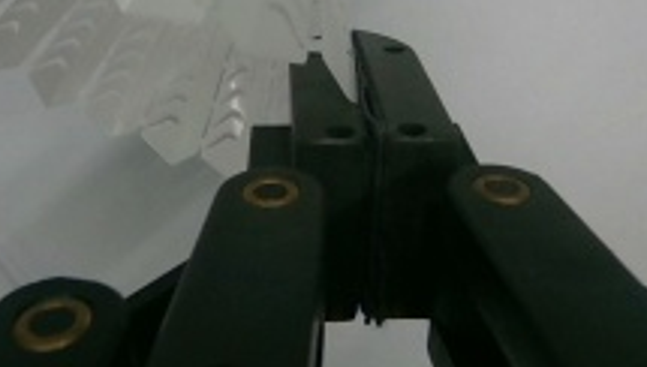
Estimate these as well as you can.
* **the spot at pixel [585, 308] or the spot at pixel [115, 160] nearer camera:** the spot at pixel [585, 308]
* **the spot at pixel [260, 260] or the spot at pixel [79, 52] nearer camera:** the spot at pixel [260, 260]
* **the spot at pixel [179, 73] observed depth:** 121 mm
